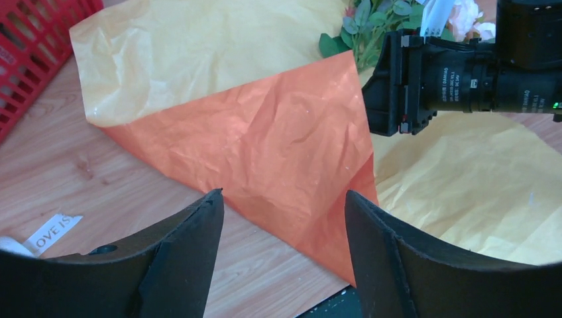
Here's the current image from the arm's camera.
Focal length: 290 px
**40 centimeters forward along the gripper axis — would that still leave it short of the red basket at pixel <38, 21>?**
Nope.

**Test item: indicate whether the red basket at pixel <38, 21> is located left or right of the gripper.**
Left.

